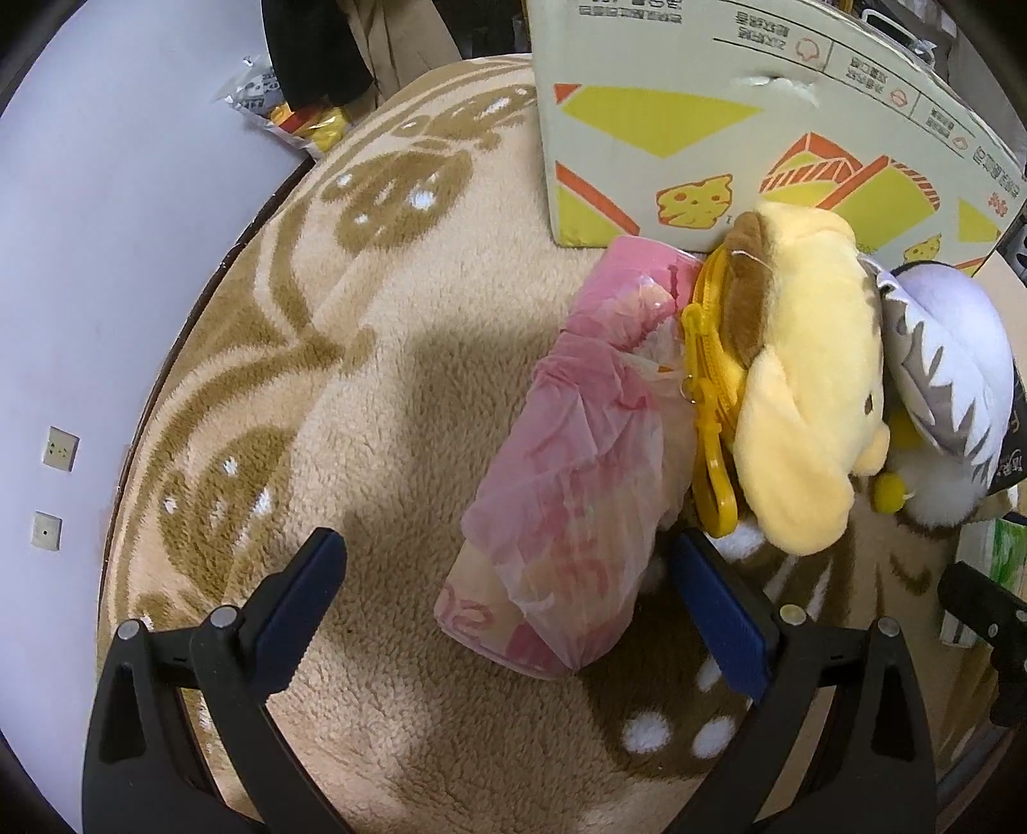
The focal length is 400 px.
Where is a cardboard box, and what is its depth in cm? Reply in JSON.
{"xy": [739, 122], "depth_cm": 7.6}
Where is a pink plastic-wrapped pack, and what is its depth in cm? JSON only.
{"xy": [572, 501], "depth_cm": 8.9}
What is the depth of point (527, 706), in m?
0.100
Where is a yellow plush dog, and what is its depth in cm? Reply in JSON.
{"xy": [809, 379], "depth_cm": 7.5}
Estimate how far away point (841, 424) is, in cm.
7.2
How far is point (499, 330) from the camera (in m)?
0.137
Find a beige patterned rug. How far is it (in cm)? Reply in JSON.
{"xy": [386, 385], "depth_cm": 13.9}
